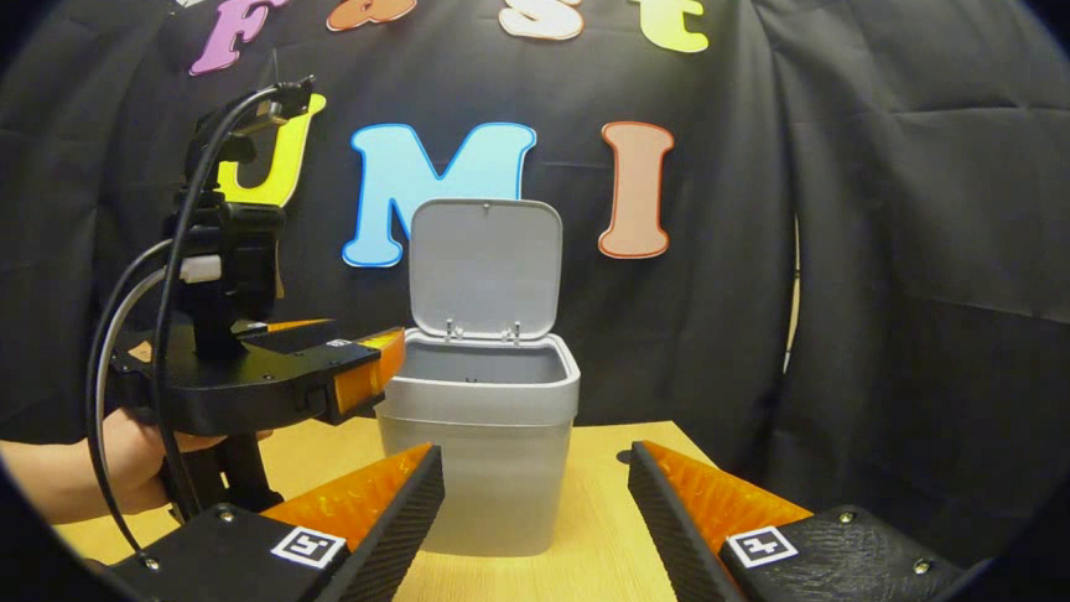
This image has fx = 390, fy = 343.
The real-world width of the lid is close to 18.8 cm.
